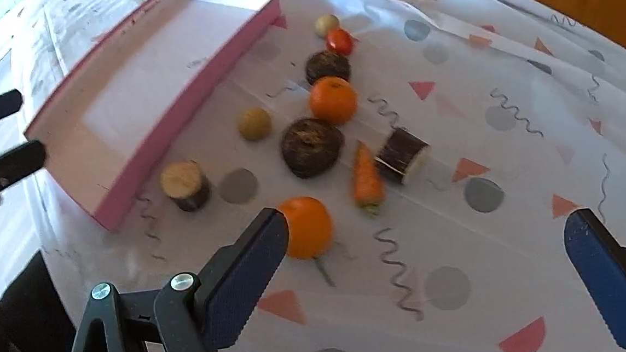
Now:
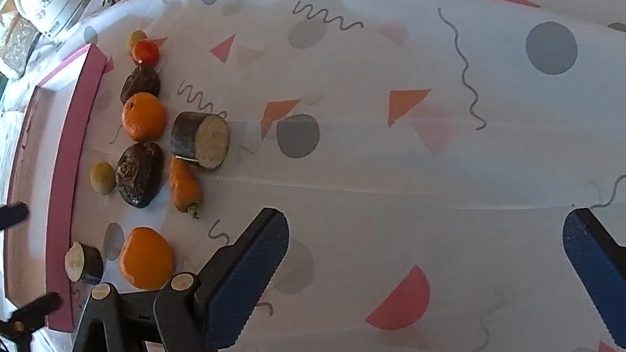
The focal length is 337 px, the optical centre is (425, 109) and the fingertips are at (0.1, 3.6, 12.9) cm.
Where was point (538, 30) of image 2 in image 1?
out of view
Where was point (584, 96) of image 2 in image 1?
out of view
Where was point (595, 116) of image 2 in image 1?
out of view
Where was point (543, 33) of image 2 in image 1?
out of view
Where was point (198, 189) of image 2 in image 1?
[381, 194]
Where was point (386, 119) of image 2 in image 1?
[551, 212]
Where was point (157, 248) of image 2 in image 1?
[321, 224]
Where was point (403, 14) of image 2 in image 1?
[574, 143]
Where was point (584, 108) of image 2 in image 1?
out of view
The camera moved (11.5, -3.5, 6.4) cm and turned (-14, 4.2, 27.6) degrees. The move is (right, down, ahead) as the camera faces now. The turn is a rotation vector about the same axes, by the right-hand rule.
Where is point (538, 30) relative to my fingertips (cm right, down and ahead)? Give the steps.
Same point in image 1: out of view, so can't triangulate
Depth by eye ≈ 18.1 cm
Right of the camera ≈ 6.5 cm
Down from the camera ≈ -4.5 cm
From the fingertips = (right, down, depth) - fingertips = (6.5, -4.5, 18.1) - (0.1, 3.6, 12.9) = (6.4, -8.1, 5.2) cm
Between the fingers? no
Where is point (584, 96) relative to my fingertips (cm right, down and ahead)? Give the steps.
Same point in image 1: out of view, so can't triangulate
Depth by eye ≈ 18.0 cm
Right of the camera ≈ 9.2 cm
Down from the camera ≈ -0.8 cm
From the fingertips = (right, down, depth) - fingertips = (9.2, -0.8, 18.0) - (0.1, 3.6, 12.9) = (9.1, -4.4, 5.1) cm
Between the fingers? no
